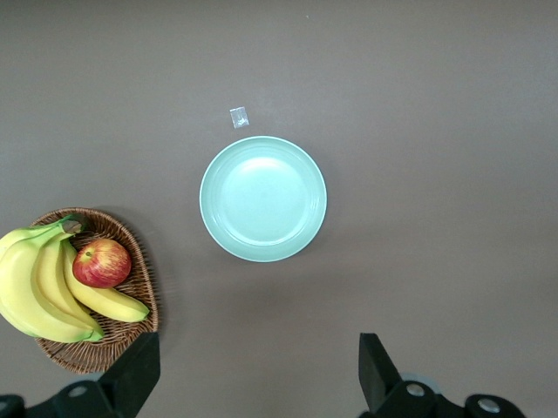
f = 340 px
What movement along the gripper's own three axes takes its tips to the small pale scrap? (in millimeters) That's 58 mm to the left, 184 mm up and 389 mm forward.
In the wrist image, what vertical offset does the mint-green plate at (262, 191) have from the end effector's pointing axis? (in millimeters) I'd say 63 mm up.
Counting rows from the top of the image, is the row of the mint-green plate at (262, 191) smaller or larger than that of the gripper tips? The row number is smaller for the mint-green plate at (262, 191).
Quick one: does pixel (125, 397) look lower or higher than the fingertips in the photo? Pixel (125, 397) is lower in the photo.
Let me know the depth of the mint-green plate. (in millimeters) That's 545 mm.
